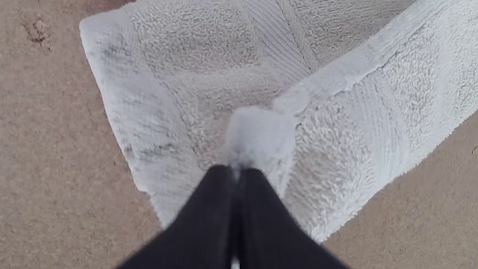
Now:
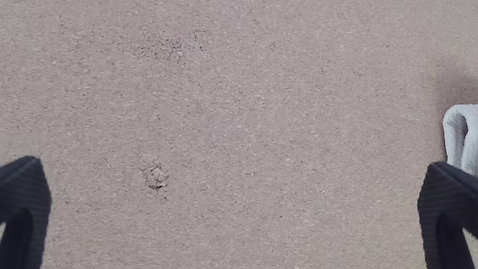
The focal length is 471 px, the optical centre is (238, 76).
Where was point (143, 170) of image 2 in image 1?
[25, 25]
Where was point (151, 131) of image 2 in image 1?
out of view
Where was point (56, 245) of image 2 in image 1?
out of view
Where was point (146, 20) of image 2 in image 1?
out of view
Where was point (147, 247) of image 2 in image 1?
[36, 104]
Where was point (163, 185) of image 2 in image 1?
[45, 36]
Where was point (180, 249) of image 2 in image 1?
[69, 102]
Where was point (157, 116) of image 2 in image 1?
out of view
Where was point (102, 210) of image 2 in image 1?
out of view
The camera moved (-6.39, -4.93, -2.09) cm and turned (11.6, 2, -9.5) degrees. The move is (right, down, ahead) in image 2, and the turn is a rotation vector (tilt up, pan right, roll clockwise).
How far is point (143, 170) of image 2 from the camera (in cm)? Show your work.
In image 1: (25, 25)
Lens distortion: too large to triangulate
Estimated depth ~ 23.4 cm
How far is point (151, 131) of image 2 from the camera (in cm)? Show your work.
In image 1: out of view, so can't triangulate
Estimated depth ~ 24.0 cm
